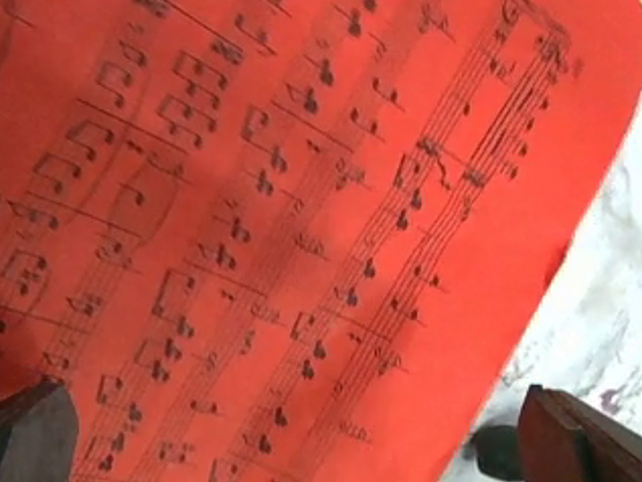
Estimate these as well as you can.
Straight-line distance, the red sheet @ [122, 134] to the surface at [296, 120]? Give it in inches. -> 1.4 inches
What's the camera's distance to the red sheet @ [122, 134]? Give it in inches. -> 5.6 inches
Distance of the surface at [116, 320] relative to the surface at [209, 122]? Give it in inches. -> 1.7 inches
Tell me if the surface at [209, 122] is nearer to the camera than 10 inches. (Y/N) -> Y
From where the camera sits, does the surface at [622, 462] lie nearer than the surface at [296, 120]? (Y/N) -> Y
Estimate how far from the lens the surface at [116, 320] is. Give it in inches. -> 6.3 inches
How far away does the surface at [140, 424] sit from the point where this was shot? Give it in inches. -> 6.8 inches
